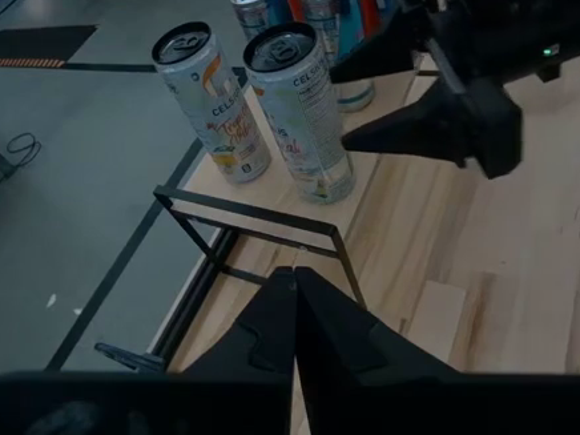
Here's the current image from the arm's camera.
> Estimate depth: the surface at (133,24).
About 3.00 m.
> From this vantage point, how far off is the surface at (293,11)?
About 0.41 m.
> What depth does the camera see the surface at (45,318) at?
About 1.69 m.
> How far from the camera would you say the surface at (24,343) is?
About 1.65 m.
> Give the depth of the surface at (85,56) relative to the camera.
About 2.94 m.
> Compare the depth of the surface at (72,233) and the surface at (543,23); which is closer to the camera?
The surface at (543,23).
